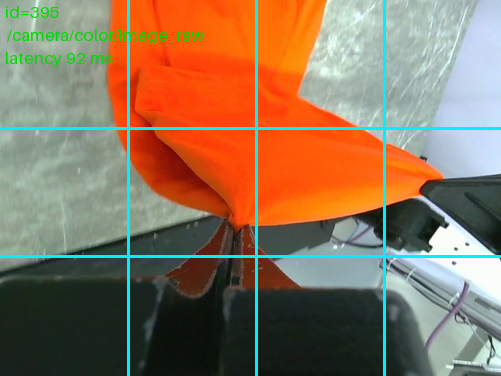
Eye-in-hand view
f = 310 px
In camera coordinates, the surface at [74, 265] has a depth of 30cm.
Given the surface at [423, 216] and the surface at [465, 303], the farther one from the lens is the surface at [465, 303].
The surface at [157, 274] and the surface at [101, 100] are 21cm apart.
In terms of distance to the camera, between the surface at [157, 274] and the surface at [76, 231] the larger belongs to the surface at [157, 274].
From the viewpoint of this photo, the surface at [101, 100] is 25cm away.
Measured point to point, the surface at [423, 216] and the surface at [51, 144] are 50cm apart.
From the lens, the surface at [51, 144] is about 24cm away.
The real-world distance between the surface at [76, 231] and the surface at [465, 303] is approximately 80cm.
